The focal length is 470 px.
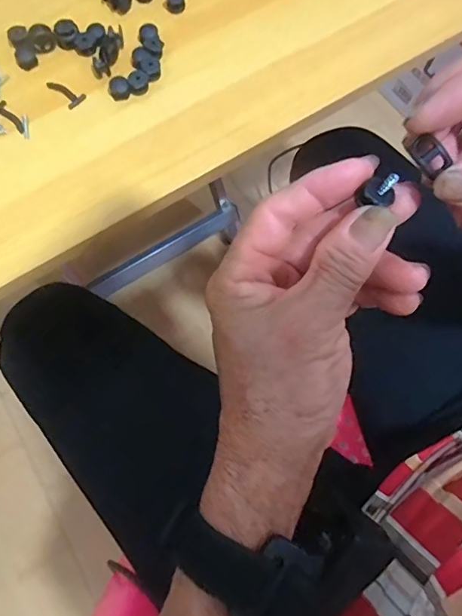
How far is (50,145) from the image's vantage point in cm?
29.4

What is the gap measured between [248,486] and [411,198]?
128mm

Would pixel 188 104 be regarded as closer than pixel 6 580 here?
Yes

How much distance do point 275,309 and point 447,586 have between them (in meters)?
0.179

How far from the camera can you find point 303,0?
346mm

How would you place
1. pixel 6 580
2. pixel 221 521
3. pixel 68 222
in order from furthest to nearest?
1. pixel 6 580
2. pixel 68 222
3. pixel 221 521

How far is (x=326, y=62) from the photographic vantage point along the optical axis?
0.326 meters

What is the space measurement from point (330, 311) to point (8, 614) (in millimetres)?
726

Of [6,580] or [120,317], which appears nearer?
[120,317]

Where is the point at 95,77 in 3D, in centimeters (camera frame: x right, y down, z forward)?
(-9.2, -15.7, 30.8)

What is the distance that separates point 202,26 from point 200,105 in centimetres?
6.9

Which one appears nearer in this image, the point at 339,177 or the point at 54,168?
the point at 339,177

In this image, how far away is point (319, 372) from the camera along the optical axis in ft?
0.584

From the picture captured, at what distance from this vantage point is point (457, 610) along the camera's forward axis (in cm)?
24.2

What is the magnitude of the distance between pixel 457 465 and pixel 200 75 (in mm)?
302

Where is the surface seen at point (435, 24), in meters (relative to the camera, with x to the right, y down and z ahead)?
(0.149, -0.206, 0.337)

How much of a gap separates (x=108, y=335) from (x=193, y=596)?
0.272 meters

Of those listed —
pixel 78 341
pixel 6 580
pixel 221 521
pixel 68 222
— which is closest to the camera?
pixel 221 521

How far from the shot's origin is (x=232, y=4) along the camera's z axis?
1.104 ft

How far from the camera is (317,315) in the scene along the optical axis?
180mm

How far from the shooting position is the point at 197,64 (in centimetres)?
31.6

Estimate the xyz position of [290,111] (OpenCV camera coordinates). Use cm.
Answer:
(4.0, -13.4, 31.4)

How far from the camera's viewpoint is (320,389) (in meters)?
0.179
